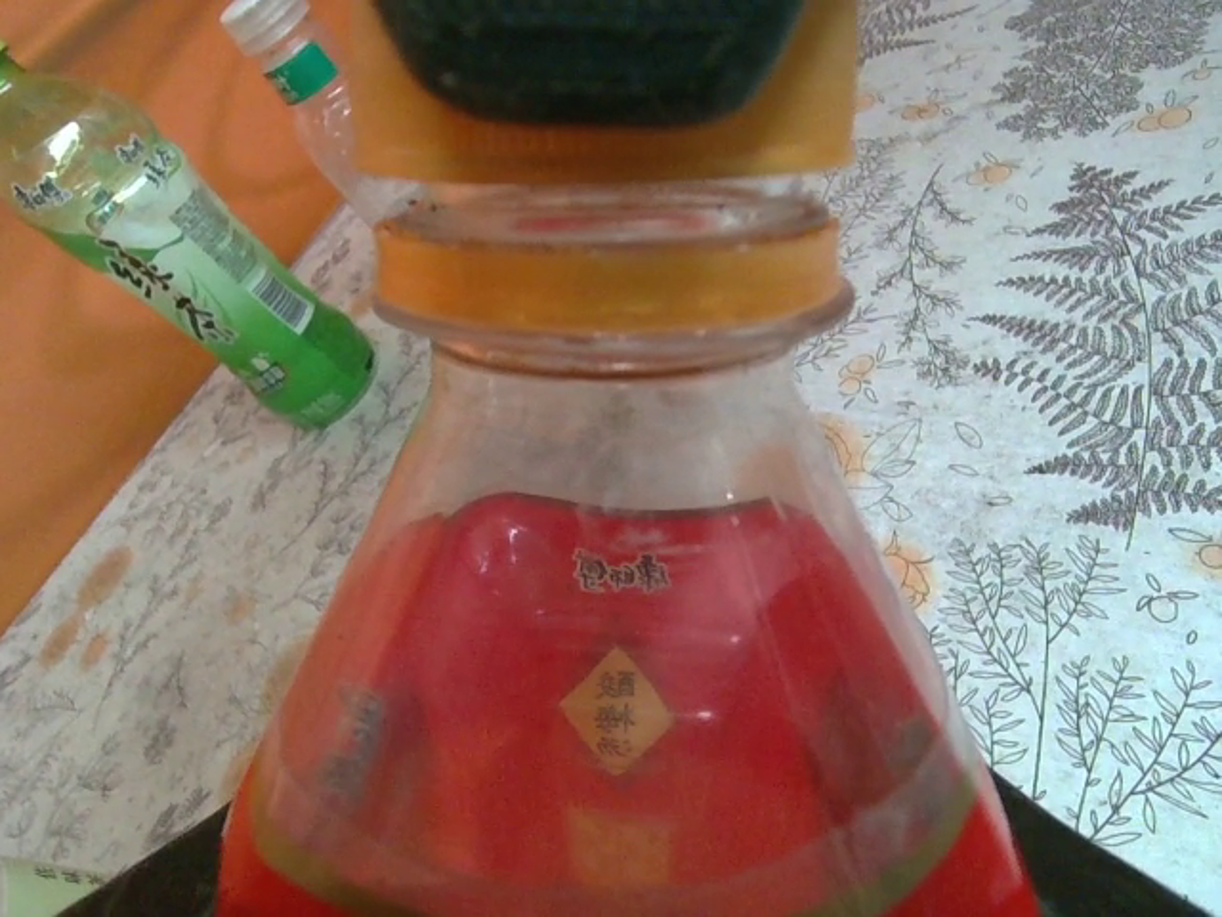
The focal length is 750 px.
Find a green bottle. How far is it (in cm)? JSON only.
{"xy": [90, 172], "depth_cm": 30.3}
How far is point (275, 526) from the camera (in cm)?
38.2
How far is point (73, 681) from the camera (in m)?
0.385
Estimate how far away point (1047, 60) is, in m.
0.322
